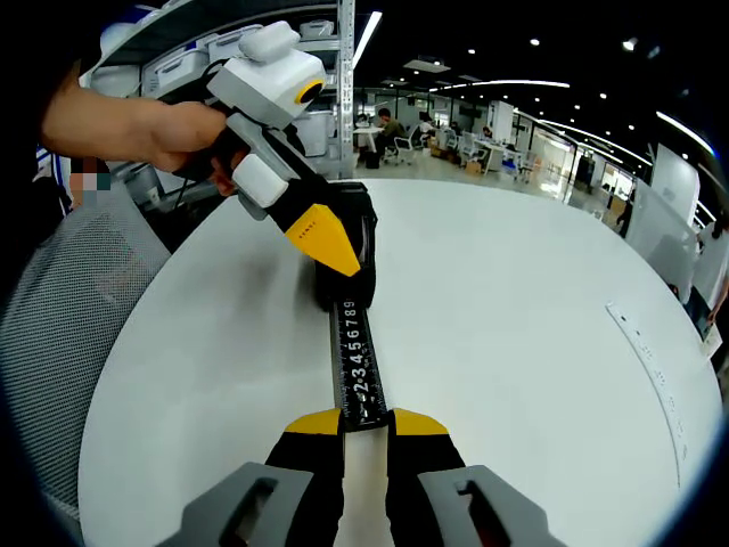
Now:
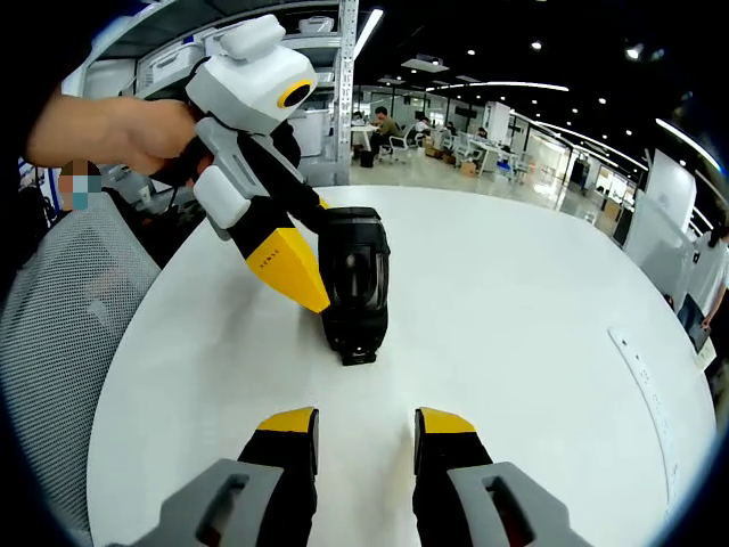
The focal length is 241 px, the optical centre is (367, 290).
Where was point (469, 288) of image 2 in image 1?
[466, 268]
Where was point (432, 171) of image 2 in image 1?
[437, 171]
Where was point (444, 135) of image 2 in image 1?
[449, 135]
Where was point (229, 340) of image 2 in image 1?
[233, 314]
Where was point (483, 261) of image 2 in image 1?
[481, 245]
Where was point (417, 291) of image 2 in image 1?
[414, 270]
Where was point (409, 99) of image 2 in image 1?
[413, 100]
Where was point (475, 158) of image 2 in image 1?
[480, 158]
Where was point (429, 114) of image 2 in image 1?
[434, 115]
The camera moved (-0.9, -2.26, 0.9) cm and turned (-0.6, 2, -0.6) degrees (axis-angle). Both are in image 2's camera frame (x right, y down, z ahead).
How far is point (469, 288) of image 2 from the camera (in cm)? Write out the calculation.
Match in image 1: (466, 268)
Lens distortion: too large to triangulate
Estimated depth ≈ 23.3 cm
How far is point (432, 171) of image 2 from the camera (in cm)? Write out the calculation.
Match in image 1: (437, 171)
Lens distortion: too large to triangulate
Estimated depth ≈ 357.0 cm
